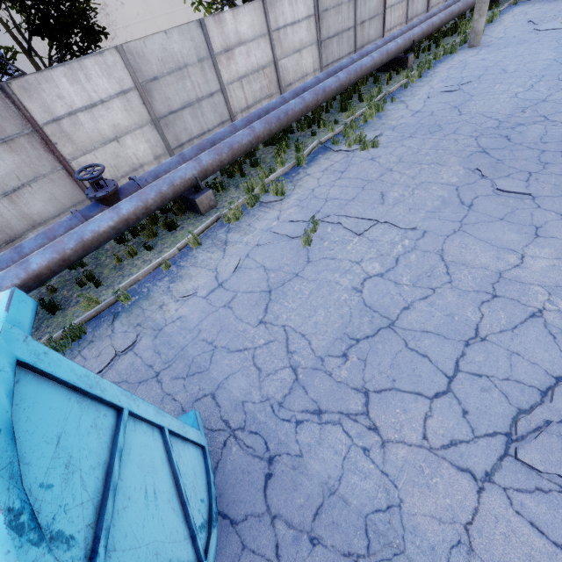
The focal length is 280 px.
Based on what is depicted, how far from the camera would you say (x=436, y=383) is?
11.4 feet

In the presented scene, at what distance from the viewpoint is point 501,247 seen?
4715 millimetres

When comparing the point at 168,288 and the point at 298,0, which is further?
the point at 298,0

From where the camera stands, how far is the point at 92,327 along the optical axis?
5625 mm

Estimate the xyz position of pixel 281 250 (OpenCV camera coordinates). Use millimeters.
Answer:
(9, -643, 5965)

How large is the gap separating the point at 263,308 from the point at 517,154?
6802 mm

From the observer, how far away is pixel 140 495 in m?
2.02

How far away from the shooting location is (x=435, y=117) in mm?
8812

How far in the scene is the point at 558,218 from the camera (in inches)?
192

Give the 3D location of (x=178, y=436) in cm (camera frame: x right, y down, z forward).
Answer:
(-109, 167, 301)

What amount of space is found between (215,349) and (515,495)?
12.8ft

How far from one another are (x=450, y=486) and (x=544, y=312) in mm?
2681

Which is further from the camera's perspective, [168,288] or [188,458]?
[168,288]

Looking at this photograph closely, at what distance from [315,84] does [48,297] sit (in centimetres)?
1093

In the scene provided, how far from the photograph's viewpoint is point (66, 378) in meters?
1.80

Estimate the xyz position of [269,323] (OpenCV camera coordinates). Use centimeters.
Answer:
(-20, 71, 471)

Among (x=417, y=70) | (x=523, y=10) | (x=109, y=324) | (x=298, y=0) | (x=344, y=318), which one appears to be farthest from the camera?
(x=523, y=10)

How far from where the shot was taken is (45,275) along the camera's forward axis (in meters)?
5.61

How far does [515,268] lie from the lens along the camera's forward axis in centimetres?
438

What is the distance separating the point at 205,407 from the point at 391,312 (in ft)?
10.1

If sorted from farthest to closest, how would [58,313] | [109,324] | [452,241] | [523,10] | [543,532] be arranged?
[523,10] > [58,313] > [109,324] > [452,241] > [543,532]

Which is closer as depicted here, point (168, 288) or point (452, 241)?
point (452, 241)

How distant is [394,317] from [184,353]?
3411mm
